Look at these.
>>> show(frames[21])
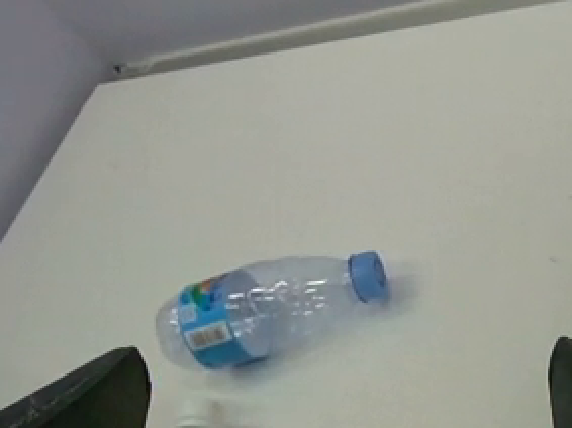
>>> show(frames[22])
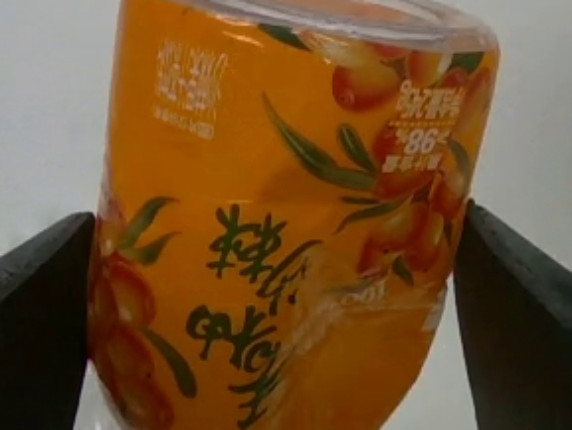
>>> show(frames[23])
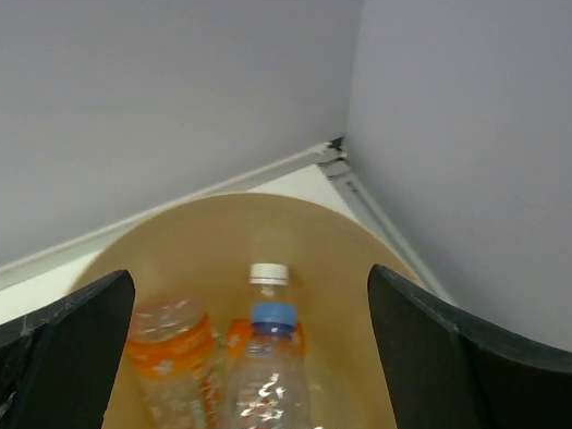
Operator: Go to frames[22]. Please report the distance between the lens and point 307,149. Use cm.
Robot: Approximately 10.4 centimeters.
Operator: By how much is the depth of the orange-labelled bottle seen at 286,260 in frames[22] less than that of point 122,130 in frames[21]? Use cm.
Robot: 78.3 centimeters.
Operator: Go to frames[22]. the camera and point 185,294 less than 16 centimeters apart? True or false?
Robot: True.
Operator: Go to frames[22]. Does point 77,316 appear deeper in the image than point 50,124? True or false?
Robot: False.
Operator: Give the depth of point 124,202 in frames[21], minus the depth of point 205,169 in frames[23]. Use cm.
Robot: 20.1 centimeters.
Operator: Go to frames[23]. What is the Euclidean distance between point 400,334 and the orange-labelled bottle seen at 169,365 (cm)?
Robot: Approximately 21.2 centimeters.
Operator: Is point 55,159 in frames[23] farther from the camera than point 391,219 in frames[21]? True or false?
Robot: False.
